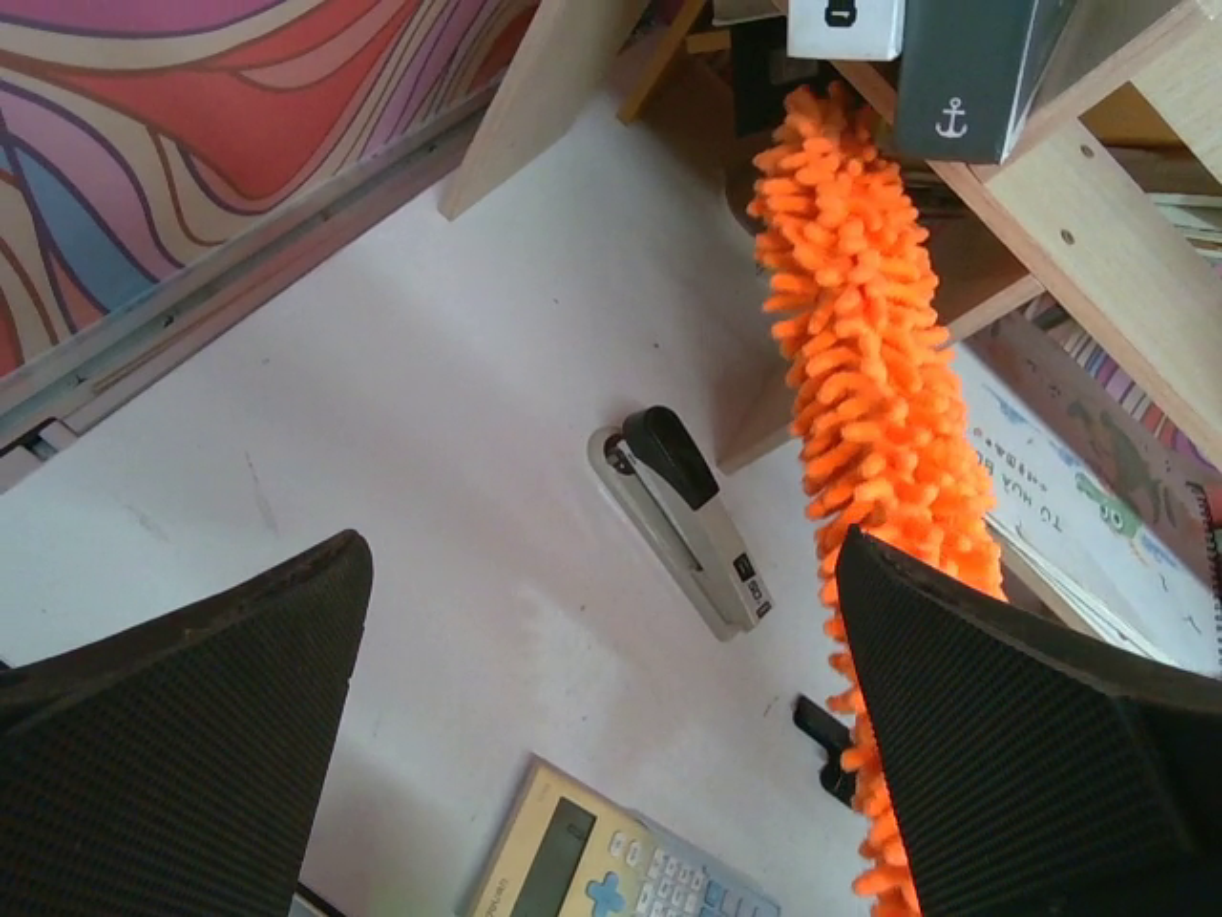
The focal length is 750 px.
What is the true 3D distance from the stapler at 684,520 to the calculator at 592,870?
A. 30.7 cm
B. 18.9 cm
B
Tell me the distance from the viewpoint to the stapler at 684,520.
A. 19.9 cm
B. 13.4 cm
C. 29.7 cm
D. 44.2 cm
D
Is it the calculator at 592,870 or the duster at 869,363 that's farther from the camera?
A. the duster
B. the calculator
B
